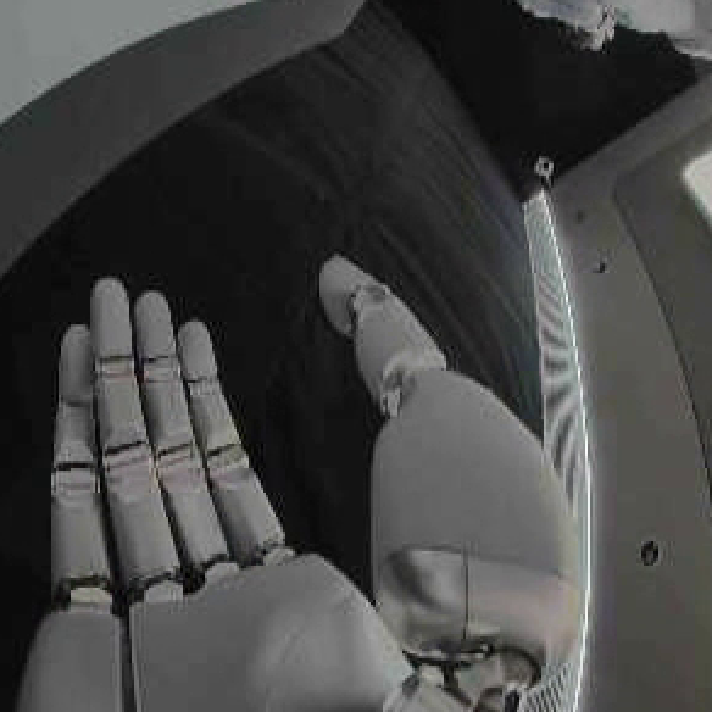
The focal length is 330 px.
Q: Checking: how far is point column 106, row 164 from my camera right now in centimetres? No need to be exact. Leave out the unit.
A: 22
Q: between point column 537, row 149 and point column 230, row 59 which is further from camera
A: point column 537, row 149
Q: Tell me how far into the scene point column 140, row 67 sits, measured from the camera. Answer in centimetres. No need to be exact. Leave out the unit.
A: 18
